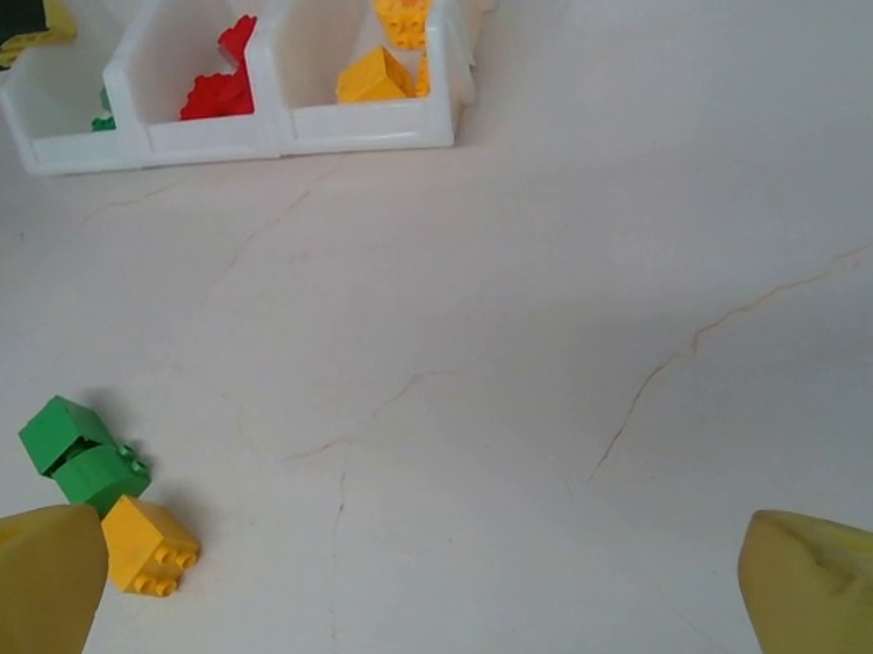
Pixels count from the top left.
Operator: What is the two-direction offset between the gripper axis and the yellow brick @ x=374, y=79?
Robot: Left by 1.2 inches, up by 0.8 inches
Operator: how far should the hand go to the side and up or down to be in front of the small orange plastic brick @ x=151, y=548
Robot: Left by 5.1 inches, down by 6.8 inches
Operator: how much further does the gripper need to advance to be level with the small orange plastic brick @ x=151, y=548
Robot: About 6.2 inches
Operator: What distance along the pointing axis separates the jaws from the yellow brick @ x=374, y=79?
Robot: About 14.0 inches
